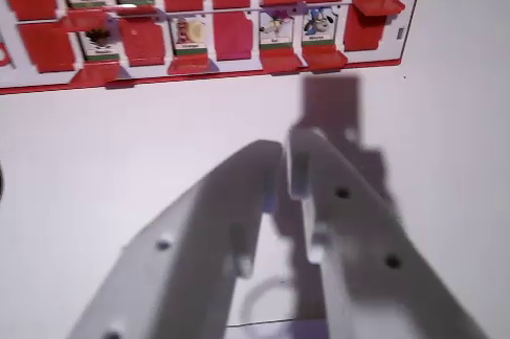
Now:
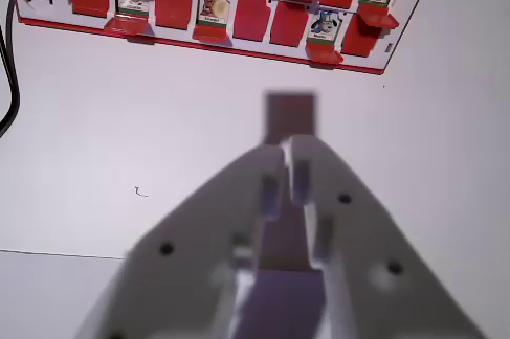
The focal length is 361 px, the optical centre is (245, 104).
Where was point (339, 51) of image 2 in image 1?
[342, 50]
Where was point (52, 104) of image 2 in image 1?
[38, 175]
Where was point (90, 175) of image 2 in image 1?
[91, 246]
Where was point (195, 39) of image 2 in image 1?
[176, 71]
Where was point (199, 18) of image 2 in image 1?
[176, 48]
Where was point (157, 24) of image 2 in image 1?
[131, 65]
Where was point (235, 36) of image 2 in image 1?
[219, 58]
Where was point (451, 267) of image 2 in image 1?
out of view
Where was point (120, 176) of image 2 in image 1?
[125, 241]
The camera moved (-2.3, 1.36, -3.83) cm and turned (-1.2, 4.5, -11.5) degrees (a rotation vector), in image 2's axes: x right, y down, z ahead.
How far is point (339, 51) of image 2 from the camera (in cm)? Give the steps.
In image 1: (342, 50)
Lens distortion: small
Corrected for the turn = (342, 50) rotated by (1.2, -4.5, 11.5) degrees = (322, 61)
Parallax in x = 322 - 339 = -17 px
Pixels from centre = 322 - 245 = 77 px
Depth = (focal length × move right - pixels from centre × move ahead) / parallax = (361 × (-2.3) - 77 × (-3.83)) / (-17) = (-830.3 - (-294.91)) / (-17) = -535.39 / (-17) = 31.5 cm
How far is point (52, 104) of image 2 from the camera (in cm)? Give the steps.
In image 1: (38, 175)
Lens distortion: small
Corrected for the turn = (38, 175) rotated by (1.2, -4.5, 11.5) degrees = (-11, 123)
Parallax in x = -11 - 52 = -63 px
Pixels from centre = -11 - 245 = -256 px
Depth = (focal length × move right - pixels from centre × move ahead) / parallax = (361 × (-2.3) - (-256) × (-3.83)) / (-63) = (-830.3 - 980.48) / (-63) = -1810.78 / (-63) = 28.7 cm
